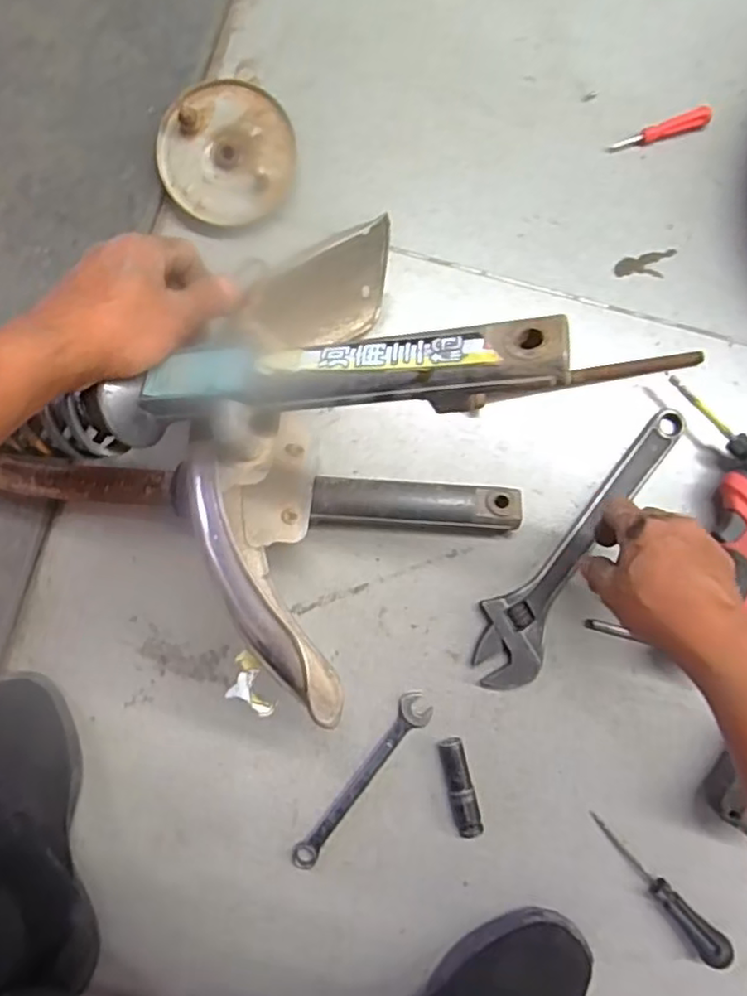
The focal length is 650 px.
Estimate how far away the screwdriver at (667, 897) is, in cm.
55.0
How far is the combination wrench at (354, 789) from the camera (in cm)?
56.9
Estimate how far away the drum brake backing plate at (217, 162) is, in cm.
61.4
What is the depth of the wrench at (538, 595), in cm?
58.8
